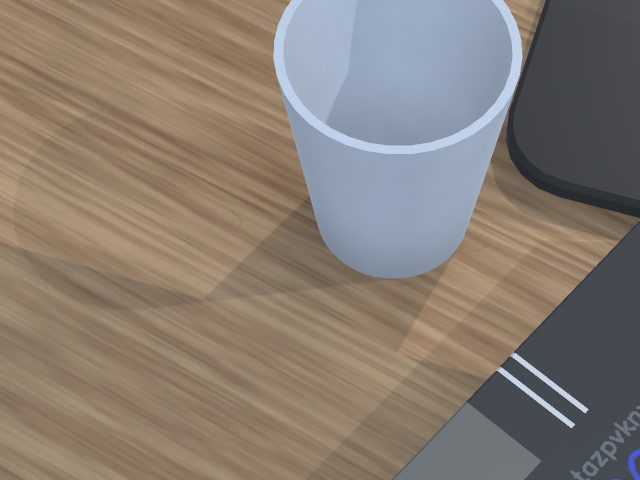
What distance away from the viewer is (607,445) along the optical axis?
54.4 cm

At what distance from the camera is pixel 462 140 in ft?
1.835

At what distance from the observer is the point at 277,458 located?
0.612m

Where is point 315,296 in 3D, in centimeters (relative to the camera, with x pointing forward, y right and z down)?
(64.2, -0.2, 1.9)

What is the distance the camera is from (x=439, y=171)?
57.3 centimetres

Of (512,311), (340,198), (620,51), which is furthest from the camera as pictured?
(620,51)

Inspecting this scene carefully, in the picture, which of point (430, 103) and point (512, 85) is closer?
point (512, 85)

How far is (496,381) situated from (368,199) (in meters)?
0.074

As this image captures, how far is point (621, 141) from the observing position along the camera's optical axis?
0.660 m

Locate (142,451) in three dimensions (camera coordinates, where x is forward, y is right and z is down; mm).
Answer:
(614, -58, 69)

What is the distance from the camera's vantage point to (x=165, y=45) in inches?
27.43

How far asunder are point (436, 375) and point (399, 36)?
0.113m

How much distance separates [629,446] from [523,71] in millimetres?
181

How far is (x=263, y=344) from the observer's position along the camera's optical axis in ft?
2.078

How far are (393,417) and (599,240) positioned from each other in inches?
3.88

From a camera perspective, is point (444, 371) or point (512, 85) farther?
point (444, 371)

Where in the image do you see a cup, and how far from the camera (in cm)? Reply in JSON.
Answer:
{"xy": [396, 101], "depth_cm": 64.7}

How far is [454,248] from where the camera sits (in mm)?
646
